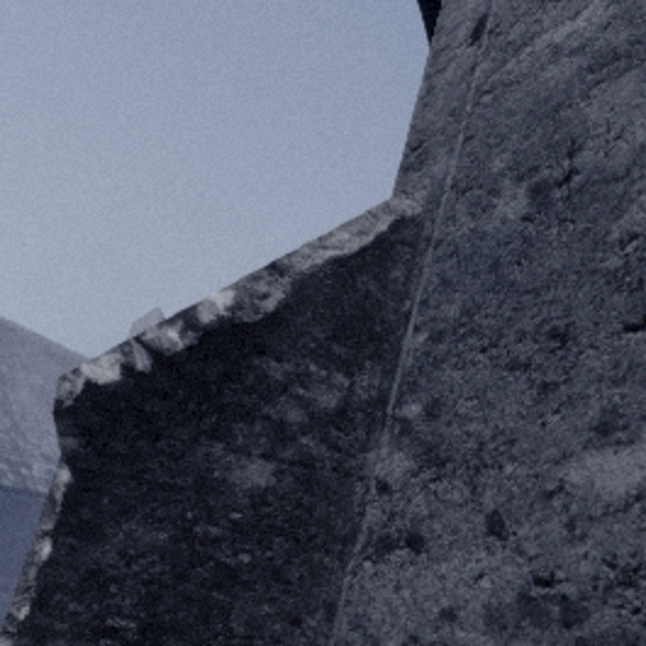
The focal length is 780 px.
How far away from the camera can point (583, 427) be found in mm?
2028

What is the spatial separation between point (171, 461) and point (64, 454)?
37cm

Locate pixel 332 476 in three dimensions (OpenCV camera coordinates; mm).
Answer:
(45, 591, 2917)

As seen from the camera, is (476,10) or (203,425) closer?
(203,425)

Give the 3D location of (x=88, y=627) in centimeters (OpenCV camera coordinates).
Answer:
(-83, 110, 277)

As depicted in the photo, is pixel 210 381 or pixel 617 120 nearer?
pixel 617 120

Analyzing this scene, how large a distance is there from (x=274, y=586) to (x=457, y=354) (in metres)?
1.08

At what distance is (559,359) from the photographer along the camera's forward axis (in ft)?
7.25

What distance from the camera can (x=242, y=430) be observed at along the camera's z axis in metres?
2.95

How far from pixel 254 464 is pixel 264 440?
98 millimetres

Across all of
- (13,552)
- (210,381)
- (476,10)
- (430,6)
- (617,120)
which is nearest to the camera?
(617,120)

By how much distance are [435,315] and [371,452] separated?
552 millimetres

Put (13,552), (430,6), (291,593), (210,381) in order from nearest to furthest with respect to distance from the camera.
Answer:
1. (291,593)
2. (210,381)
3. (430,6)
4. (13,552)

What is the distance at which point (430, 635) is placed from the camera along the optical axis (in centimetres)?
223

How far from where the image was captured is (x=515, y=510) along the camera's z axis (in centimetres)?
212

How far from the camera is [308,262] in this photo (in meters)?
3.13

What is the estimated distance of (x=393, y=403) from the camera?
9.40 ft

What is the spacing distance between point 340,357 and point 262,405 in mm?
348

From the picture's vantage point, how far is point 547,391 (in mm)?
2203

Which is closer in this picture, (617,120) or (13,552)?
(617,120)

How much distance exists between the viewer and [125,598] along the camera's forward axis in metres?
2.79

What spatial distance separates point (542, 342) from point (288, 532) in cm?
121

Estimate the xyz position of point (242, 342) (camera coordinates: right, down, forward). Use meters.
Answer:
(-0.28, 0.10, 3.04)
